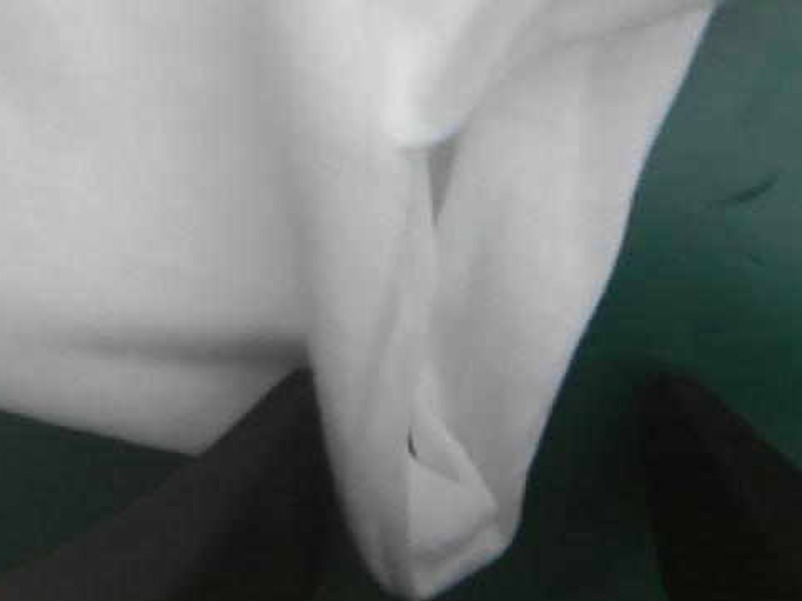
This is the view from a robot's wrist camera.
Q: fingertips to the T-shirt near (x=453, y=485) under 3.5cm?
A. Yes B. No
A: A
